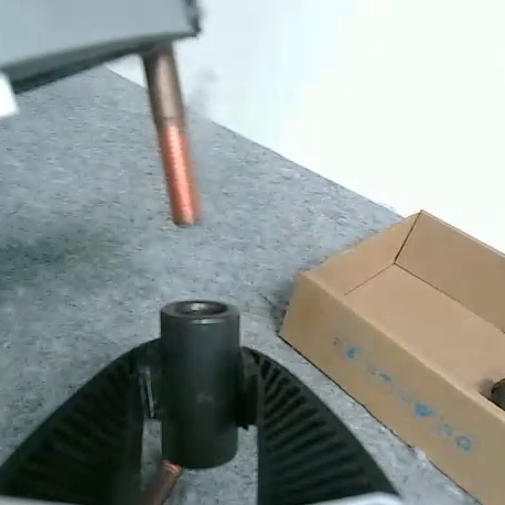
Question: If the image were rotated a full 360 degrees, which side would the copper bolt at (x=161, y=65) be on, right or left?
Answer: left

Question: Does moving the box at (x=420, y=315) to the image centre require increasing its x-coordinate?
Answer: no

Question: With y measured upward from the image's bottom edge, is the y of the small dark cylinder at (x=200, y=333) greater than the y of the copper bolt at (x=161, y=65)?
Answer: no

